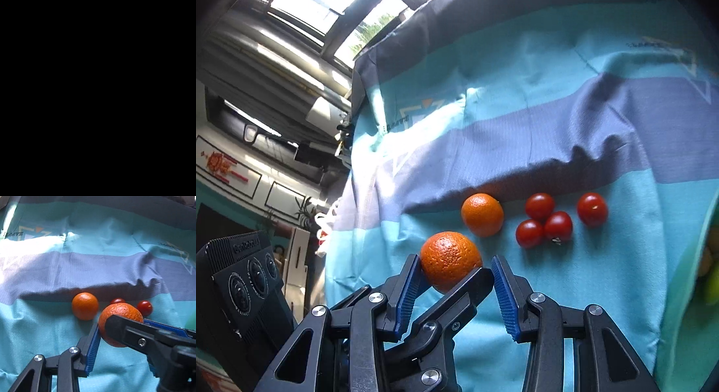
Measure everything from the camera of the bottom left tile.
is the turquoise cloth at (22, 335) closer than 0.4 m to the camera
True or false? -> true
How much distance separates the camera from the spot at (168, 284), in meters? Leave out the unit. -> 0.29
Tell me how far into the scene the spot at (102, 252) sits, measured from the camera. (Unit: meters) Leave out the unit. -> 0.32
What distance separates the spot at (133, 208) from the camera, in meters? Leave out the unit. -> 0.40
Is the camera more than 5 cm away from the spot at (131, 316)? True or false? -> true
